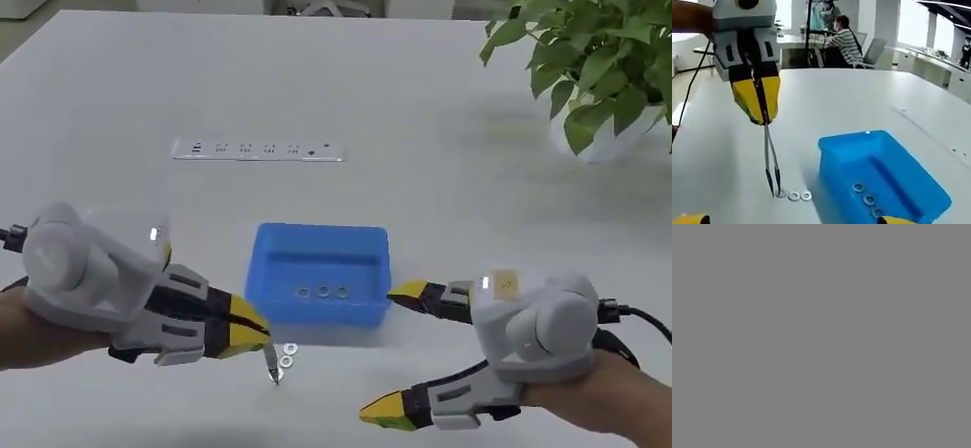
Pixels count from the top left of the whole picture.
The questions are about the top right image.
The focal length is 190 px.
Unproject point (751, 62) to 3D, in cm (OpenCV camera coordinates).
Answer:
(-7.8, -5.9, 20.1)

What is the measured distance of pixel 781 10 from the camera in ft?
12.619

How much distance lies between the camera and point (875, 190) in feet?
0.802

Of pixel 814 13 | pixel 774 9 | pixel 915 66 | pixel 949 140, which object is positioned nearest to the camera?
pixel 774 9

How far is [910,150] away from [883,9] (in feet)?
14.316

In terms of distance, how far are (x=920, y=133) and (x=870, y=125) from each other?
0.441ft

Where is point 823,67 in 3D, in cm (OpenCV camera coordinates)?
(2.7, -60.4, 248.2)

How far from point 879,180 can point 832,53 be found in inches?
94.38

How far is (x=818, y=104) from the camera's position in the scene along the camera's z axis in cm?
50.3

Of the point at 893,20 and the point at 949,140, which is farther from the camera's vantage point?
the point at 893,20

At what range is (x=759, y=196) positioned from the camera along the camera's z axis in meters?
0.216

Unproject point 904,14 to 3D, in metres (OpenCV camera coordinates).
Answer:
(2.424, -2.794, 4.465)

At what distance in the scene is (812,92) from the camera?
58.1cm

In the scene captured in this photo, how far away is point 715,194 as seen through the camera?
20.3 centimetres

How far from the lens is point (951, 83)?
2120 mm

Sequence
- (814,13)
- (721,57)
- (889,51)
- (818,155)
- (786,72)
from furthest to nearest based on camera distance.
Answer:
(889,51) → (814,13) → (786,72) → (818,155) → (721,57)

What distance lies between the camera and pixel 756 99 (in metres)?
0.172

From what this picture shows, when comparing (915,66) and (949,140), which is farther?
(915,66)

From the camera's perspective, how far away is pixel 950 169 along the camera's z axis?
30.2 cm

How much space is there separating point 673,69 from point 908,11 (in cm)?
630.8

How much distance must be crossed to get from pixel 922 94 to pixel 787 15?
13.297 ft

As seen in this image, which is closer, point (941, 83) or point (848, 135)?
point (848, 135)

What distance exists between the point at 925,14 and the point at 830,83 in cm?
598.0
